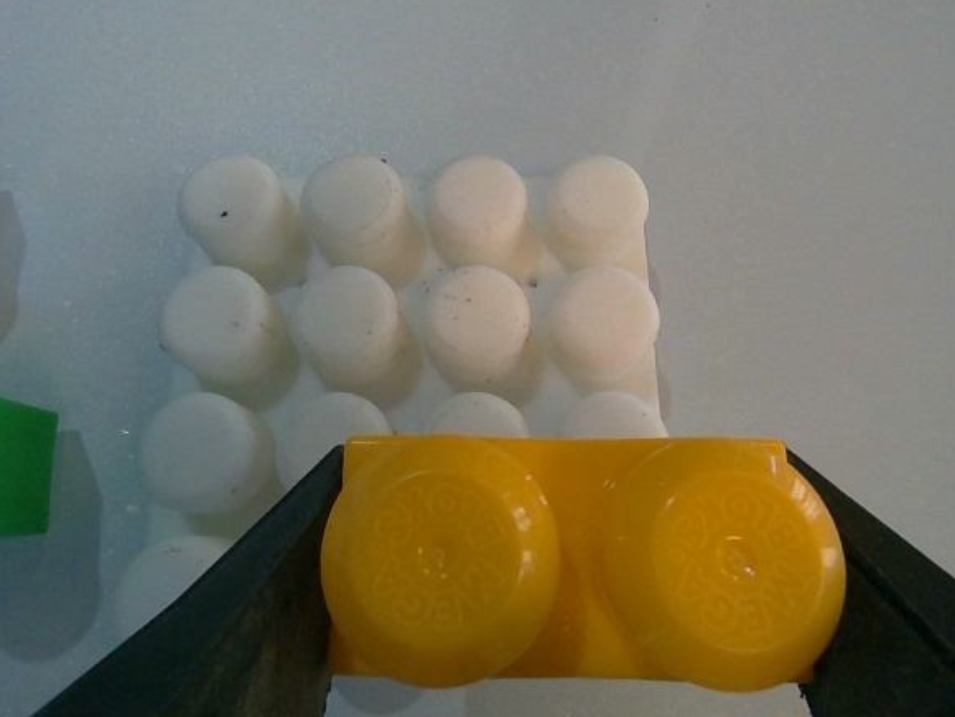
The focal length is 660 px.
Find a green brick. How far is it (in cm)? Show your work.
Location: (7, 463)
Edge pixels: (13, 401), (13, 536)
Size in pixels = 536 − 401 = 135 px
Actual size ≈ 3.1 cm
Depth = focal length × actual size ÷ size in pixels = 660 × 3.1 ÷ 135 = 15.2 cm
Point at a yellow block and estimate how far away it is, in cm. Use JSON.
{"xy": [580, 561], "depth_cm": 8.0}
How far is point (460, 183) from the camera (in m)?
0.164
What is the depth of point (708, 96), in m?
0.207
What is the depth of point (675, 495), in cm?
7.1
